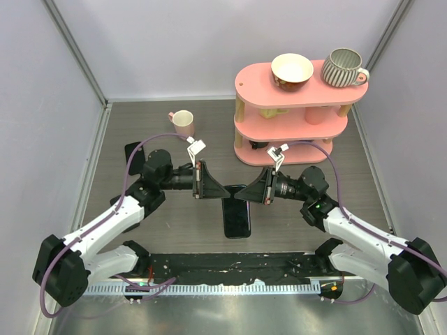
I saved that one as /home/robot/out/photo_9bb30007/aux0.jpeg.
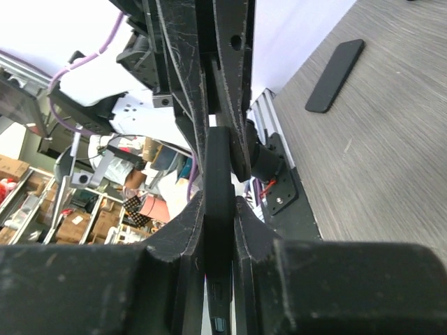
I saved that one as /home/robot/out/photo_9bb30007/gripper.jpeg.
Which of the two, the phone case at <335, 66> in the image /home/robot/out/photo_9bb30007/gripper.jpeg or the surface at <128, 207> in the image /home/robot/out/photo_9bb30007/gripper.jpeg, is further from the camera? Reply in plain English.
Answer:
It's the surface at <128, 207> in the image /home/robot/out/photo_9bb30007/gripper.jpeg.
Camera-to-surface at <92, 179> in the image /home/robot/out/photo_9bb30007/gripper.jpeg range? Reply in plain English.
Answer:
Maybe 817 mm.
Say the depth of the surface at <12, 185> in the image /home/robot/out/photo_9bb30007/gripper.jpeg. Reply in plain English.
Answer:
Estimated at 3586 mm.
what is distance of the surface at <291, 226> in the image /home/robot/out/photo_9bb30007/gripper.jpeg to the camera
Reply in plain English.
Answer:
Estimated at 449 mm.
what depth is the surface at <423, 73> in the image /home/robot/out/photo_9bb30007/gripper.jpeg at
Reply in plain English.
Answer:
Roughly 359 mm from the viewpoint.
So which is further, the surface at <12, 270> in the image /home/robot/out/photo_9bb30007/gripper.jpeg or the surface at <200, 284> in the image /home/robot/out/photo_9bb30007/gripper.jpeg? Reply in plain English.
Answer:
Looks like the surface at <200, 284> in the image /home/robot/out/photo_9bb30007/gripper.jpeg.
